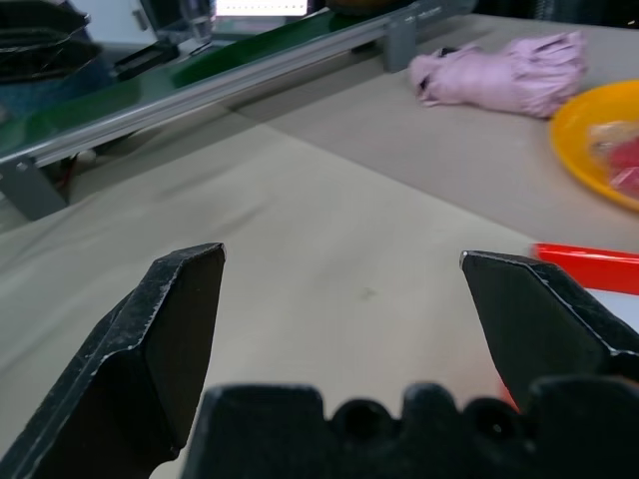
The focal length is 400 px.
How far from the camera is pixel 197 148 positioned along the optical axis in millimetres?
455

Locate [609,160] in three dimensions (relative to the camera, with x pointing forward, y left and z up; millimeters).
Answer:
(282, -210, 56)

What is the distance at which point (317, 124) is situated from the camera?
44.8 cm

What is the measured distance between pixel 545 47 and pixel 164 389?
41.0cm

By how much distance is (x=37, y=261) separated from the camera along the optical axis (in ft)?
1.184

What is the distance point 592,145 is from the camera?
306 mm

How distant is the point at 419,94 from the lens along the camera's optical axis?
1.428 ft

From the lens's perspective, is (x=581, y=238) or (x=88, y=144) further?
(x=88, y=144)

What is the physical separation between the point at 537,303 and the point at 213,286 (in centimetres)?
6.9

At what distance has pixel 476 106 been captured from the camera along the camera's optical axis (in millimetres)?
410

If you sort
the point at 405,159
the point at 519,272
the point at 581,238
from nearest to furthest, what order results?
the point at 519,272 < the point at 581,238 < the point at 405,159

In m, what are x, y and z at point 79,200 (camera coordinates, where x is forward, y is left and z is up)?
(0.420, 0.253, 0.041)

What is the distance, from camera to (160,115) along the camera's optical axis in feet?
1.292

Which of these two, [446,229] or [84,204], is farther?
[84,204]

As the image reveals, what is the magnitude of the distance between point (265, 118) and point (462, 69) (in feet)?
0.743

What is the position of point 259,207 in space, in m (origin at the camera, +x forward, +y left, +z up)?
(0.357, 0.051, 0.028)

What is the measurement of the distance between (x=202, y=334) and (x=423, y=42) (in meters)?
0.564

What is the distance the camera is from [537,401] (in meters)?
0.051

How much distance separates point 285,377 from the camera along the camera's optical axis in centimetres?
23.4

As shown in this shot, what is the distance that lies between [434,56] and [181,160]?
0.300 metres

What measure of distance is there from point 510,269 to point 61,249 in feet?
1.307

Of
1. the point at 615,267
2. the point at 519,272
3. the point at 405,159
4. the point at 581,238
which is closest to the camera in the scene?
the point at 519,272
